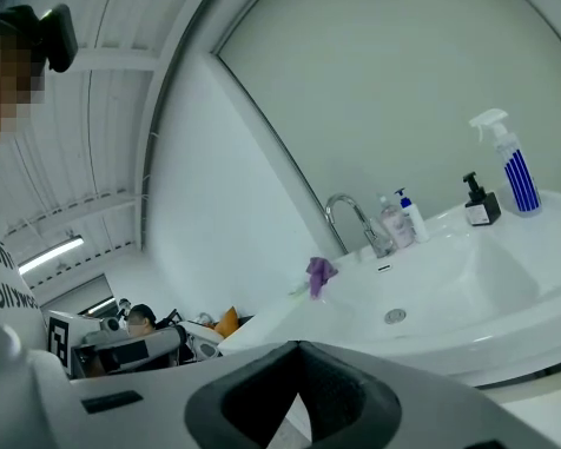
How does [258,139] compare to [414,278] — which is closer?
[414,278]

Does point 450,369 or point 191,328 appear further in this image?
point 191,328

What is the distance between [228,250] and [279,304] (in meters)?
0.657

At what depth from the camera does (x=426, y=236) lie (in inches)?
16.45

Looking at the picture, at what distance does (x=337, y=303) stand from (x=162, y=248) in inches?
104.11

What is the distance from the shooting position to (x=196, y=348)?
40.93 inches

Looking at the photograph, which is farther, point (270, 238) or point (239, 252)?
point (239, 252)

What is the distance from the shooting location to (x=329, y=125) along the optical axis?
31.05 inches

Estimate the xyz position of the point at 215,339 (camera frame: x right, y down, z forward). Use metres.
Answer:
(-0.527, 0.862, 1.165)

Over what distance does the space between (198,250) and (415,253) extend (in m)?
1.595

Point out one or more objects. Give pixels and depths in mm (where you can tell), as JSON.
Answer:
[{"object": "basin", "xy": [495, 281]}, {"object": "blue spray bottle", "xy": [515, 163]}, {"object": "tap", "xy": [375, 240], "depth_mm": 531}]

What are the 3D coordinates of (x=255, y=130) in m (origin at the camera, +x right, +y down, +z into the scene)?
(-0.137, -0.493, 0.905)

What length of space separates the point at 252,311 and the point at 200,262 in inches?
27.48

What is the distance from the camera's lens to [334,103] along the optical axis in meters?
0.748

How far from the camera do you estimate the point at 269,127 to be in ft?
3.261

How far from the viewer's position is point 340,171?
0.810m

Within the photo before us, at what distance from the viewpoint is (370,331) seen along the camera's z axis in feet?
1.347

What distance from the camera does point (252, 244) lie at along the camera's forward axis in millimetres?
1037
